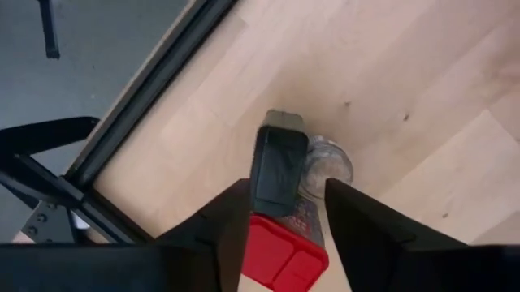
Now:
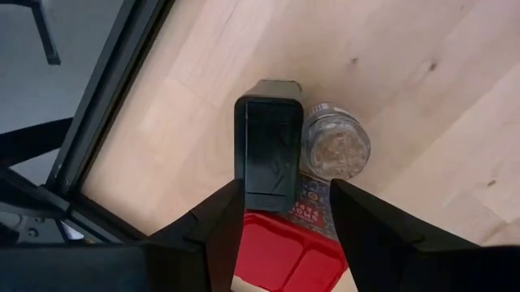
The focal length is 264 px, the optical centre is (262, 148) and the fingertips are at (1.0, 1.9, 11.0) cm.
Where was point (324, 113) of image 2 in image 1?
[320, 143]
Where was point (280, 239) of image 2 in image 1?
[277, 240]
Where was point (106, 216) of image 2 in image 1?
[113, 211]
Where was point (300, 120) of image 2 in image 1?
[305, 148]
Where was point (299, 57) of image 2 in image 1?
[304, 95]
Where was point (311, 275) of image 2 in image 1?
[297, 272]
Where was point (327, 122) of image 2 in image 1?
[322, 152]
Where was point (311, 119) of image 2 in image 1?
[310, 148]
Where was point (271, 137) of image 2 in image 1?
[282, 159]
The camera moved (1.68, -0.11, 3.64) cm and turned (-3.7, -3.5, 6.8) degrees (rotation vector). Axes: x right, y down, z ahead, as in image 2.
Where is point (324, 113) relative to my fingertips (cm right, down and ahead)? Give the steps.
In image 1: (320, 143)
Lens distortion: small
Corrected for the turn = (320, 143) rotated by (3.7, 3.5, -6.8) degrees = (335, 118)
Shift in x = 335 - 324 = 11 px
Pixels from centre = 335 - 262 = 73 px
Depth = (focal length * move right - pixels from centre * move ahead) / shift = (264 * 1.68 - 73 * 3.64) / 11 = (443.52 - 265.72) / 11 = 177.8 / 11 = 16.2 cm
Right of the camera = (x - centre x) * depth / focal length = (324 - 262) * 16.2 / 264 = 3.8 cm
Down from the camera = (y - centre y) * depth / focal length = (113 - 148) * 16.2 / 264 = -2.1 cm
From the fingertips = (right, down, depth) - fingertips = (3.8, -2.1, 16.2) - (1.0, 1.9, 11.0) = (2.8, -4.0, 5.2) cm
If I closed now, would that point be between the fingertips? no
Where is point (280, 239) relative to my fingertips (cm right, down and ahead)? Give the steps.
In image 1: (277, 240)
Lens distortion: small
Corrected for the turn = (277, 240) rotated by (3.7, 3.5, -6.8) degrees = (302, 219)
Shift in x = 302 - 280 = 22 px
Pixels from centre = 302 - 262 = 40 px
Depth = (focal length * move right - pixels from centre * move ahead) / shift = (264 * 1.68 - 40 * 3.64) / 22 = (443.52 - 145.6) / 22 = 297.92 / 22 = 13.5 cm
Right of the camera = (x - centre x) * depth / focal length = (280 - 262) * 13.5 / 264 = 0.9 cm
Down from the camera = (y - centre y) * depth / focal length = (239 - 148) * 13.5 / 264 = 4.7 cm
From the fingertips = (right, down, depth) - fingertips = (0.9, 4.7, 13.5) - (1.0, 1.9, 11.0) = (-0.1, 2.8, 2.5) cm
If I closed now, would that point be between the fingertips? no
